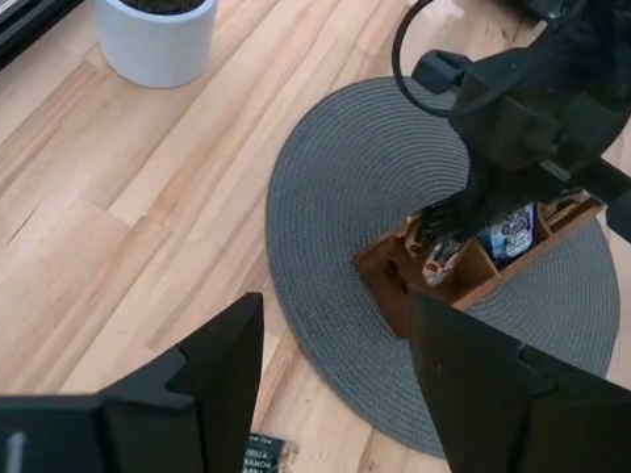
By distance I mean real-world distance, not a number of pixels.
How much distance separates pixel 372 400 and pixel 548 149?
0.711ft

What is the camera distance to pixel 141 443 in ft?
0.135

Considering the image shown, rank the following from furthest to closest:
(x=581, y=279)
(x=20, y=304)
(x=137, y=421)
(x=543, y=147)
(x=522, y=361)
(x=581, y=279) → (x=20, y=304) → (x=543, y=147) → (x=522, y=361) → (x=137, y=421)

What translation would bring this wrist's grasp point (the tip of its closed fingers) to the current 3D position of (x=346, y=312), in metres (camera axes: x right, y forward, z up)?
(0.019, 0.234, -0.041)

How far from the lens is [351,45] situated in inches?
17.89

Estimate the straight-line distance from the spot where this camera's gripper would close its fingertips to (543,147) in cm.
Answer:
14.8

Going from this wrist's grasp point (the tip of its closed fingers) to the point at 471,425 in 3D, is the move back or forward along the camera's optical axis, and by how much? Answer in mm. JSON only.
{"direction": "back", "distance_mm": 34}

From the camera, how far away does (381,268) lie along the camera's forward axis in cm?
33.5

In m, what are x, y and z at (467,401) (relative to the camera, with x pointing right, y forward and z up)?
(0.027, 0.077, -0.030)

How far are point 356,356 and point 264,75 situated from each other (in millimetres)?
269

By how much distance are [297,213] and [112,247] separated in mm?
147

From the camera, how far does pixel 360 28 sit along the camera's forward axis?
1.535 ft

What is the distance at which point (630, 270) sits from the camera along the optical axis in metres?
0.472

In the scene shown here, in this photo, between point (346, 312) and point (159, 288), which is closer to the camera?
point (159, 288)

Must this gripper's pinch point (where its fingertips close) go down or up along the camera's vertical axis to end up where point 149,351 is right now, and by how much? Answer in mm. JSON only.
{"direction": "down", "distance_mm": 59}

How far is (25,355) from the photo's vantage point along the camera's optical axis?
0.262 metres

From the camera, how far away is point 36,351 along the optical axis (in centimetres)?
26.5

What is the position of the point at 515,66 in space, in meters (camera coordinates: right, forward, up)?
(0.099, 0.213, 0.084)

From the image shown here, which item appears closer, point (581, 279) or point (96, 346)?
point (96, 346)

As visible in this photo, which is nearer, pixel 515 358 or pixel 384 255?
pixel 515 358

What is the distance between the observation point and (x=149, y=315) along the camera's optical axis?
11.62 inches

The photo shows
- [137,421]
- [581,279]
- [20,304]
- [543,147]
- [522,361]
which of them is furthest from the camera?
[581,279]

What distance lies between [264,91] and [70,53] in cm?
16.6

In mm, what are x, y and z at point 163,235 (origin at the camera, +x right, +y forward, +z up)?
(-115, 319, 0)

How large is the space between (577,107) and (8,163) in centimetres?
35.7

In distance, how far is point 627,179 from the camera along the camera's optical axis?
0.756ft

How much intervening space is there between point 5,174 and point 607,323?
0.548m
